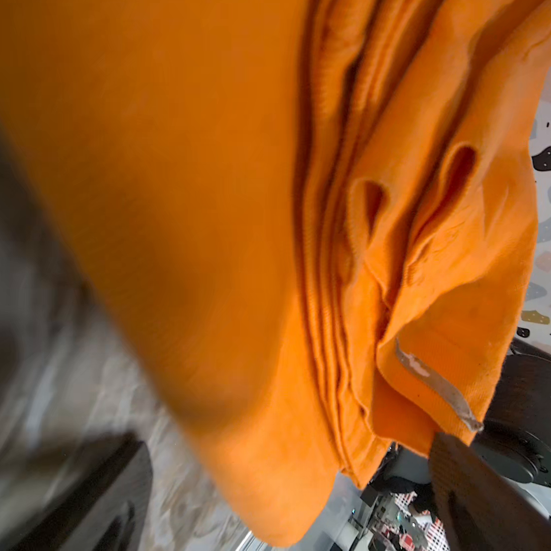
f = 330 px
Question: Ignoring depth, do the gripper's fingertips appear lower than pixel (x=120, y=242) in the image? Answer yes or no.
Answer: Yes.

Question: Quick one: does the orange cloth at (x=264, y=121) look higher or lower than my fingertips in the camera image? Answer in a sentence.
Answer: The orange cloth at (x=264, y=121) is higher in the camera image.

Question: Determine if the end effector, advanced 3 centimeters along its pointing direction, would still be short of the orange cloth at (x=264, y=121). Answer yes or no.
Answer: no

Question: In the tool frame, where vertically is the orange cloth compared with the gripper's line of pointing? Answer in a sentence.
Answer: Offset is 8 centimeters up.

